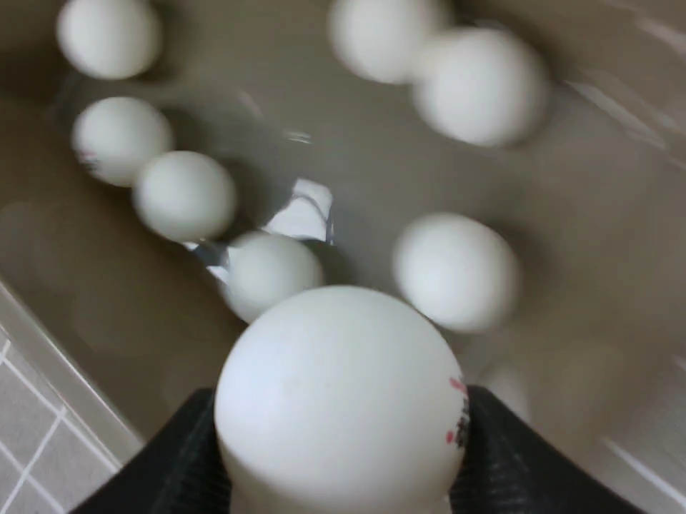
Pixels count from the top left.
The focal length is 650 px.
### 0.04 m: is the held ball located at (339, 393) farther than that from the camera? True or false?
True

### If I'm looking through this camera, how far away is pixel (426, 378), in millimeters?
I'd say 98 mm.

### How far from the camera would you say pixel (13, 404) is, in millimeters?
Its depth is about 342 mm.

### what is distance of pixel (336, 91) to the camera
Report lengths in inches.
11.2 in.

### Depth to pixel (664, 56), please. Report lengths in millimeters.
Looks like 241 mm.

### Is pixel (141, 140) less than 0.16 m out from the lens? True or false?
False

